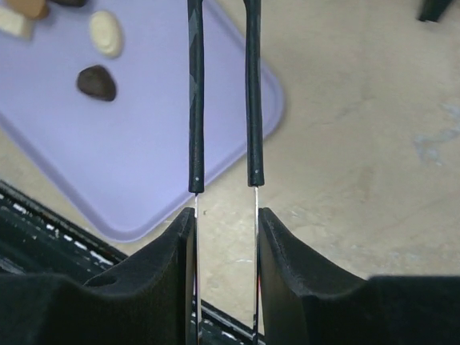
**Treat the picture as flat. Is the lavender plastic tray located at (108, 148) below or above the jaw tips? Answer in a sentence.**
In the picture, the lavender plastic tray located at (108, 148) is above the jaw tips.

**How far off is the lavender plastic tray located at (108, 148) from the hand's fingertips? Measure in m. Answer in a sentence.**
The gap between the jaw tips and the lavender plastic tray located at (108, 148) is about 0.217m.

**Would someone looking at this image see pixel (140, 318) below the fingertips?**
Yes.

